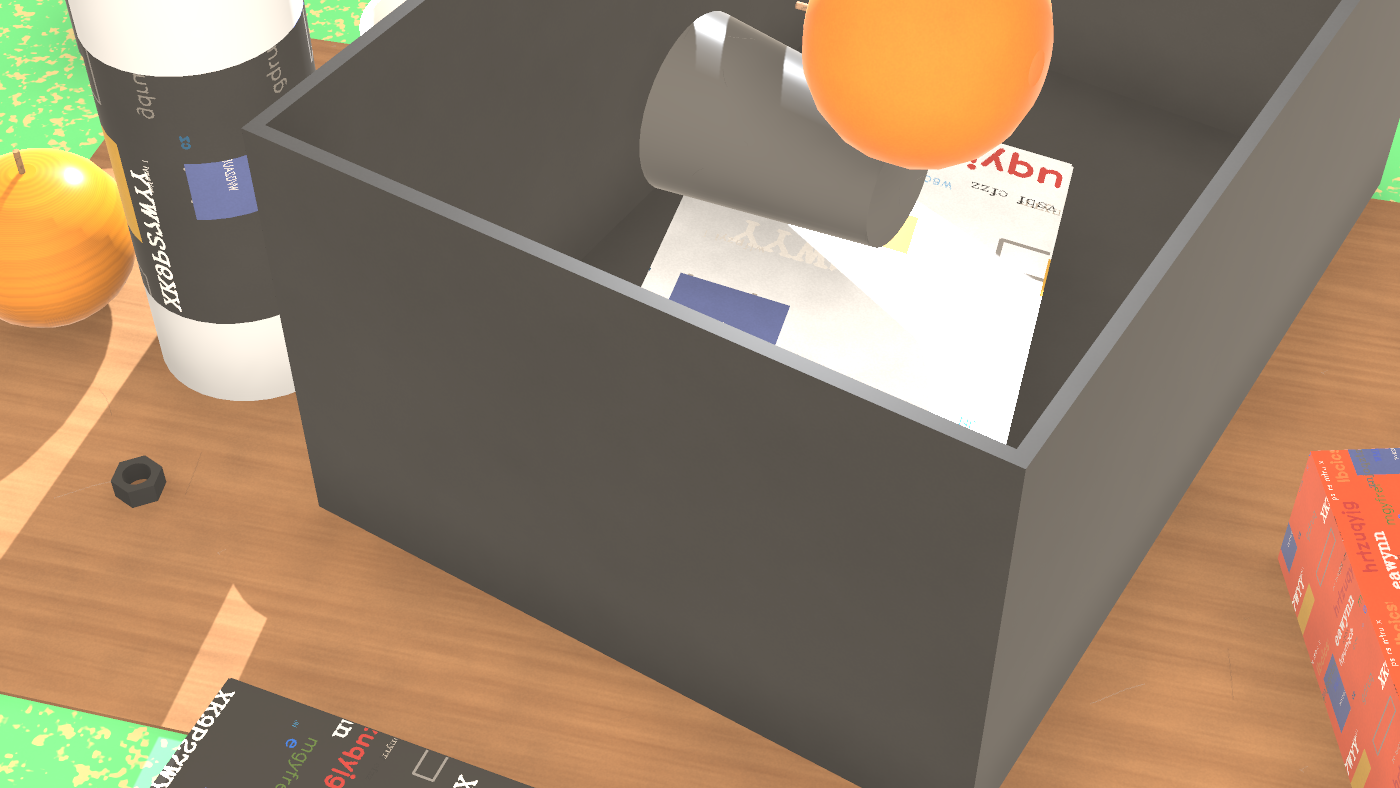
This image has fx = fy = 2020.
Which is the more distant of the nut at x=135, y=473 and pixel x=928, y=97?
Between the nut at x=135, y=473 and pixel x=928, y=97, the one lying at greater depth is the nut at x=135, y=473.
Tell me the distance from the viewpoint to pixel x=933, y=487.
The distance from the camera to pixel x=933, y=487 is 0.531 metres.
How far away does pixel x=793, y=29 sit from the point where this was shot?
The estimated depth of pixel x=793, y=29 from the camera is 0.906 metres.
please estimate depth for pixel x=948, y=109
The camera is separated from pixel x=948, y=109 by 0.627 metres.
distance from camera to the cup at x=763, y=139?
Relative to the camera, the cup at x=763, y=139 sits at a depth of 0.699 metres.
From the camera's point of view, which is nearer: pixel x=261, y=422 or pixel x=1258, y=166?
Out of pixel x=261, y=422 and pixel x=1258, y=166, closest to the camera is pixel x=1258, y=166.
